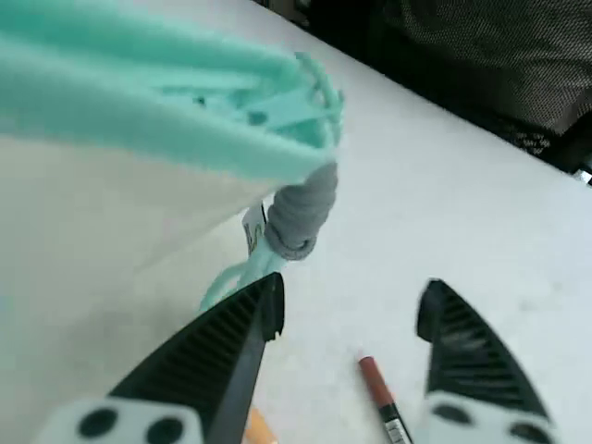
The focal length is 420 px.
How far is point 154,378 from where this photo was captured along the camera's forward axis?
0.088 m

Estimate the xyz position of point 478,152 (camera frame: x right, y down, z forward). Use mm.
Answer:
(145, -58, 348)

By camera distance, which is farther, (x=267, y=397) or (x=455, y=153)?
(x=455, y=153)

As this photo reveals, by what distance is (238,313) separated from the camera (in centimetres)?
11.4

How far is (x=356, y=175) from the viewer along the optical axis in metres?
0.306

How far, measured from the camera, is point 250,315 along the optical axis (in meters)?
0.114

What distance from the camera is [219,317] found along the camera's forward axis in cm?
11.2

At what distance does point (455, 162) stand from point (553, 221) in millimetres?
87

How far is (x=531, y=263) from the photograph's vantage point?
299mm

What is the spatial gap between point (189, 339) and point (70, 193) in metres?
0.186

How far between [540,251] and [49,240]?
32.4 cm

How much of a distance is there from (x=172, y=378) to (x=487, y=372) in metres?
0.073

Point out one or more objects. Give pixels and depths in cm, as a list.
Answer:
- brown pen (378, 393): 22.6 cm

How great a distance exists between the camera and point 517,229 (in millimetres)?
313

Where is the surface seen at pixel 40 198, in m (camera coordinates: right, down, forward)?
(-0.152, -0.014, 0.240)

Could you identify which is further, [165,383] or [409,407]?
[409,407]

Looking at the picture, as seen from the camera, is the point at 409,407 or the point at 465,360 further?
the point at 409,407

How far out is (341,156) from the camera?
1.026ft
